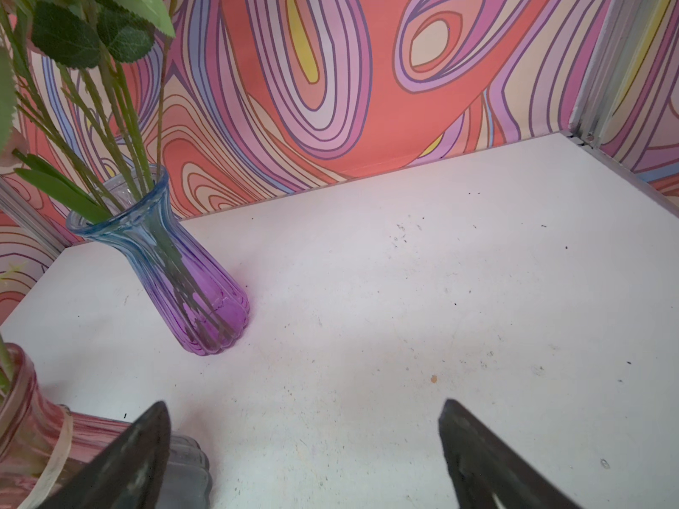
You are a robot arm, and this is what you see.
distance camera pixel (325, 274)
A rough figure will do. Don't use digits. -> forty-three centimetres
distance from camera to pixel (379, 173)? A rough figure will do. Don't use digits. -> sixty-two centimetres
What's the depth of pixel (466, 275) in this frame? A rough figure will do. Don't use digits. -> thirty-nine centimetres
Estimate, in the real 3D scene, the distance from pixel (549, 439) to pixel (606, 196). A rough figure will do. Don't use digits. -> thirty-three centimetres
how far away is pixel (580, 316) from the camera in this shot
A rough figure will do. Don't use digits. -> thirty-three centimetres
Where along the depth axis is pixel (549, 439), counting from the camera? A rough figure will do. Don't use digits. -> twenty-seven centimetres
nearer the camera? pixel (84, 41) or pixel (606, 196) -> pixel (84, 41)
